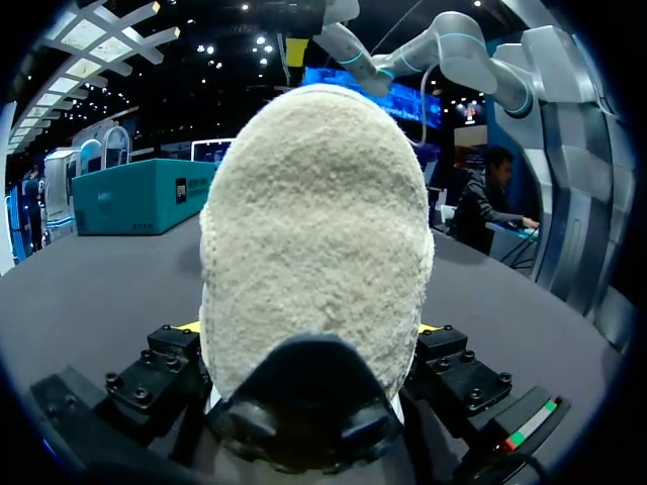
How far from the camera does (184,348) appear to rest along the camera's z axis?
59 millimetres

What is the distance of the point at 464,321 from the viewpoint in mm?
145

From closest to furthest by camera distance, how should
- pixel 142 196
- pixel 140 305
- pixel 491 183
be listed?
pixel 140 305 → pixel 142 196 → pixel 491 183

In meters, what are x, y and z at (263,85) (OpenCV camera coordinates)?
(-1.278, -3.735, 3.986)

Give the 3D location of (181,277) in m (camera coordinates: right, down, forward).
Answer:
(-0.145, 0.038, 0.195)

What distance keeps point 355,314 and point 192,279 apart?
20.2 centimetres

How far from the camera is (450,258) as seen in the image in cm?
29.5

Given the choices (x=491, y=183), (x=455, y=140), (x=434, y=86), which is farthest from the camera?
(x=455, y=140)

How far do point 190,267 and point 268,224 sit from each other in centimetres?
22.3

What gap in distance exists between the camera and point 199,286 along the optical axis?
7.23 inches

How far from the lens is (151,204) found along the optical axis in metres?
0.294

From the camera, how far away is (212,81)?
361.2cm

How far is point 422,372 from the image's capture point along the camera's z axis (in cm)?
6.1

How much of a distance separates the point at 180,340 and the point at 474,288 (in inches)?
10.83

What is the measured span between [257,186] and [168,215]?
0.406 metres

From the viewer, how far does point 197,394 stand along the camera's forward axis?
0.180ft

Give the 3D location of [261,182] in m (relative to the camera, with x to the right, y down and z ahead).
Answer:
(-0.013, -0.014, 0.048)

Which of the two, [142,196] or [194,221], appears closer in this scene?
[142,196]

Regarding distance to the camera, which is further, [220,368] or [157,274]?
[157,274]

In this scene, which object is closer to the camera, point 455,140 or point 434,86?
point 434,86

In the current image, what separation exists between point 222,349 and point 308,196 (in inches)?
1.76

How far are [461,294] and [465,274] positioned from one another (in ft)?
0.216

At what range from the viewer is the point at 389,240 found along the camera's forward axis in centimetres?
5.0
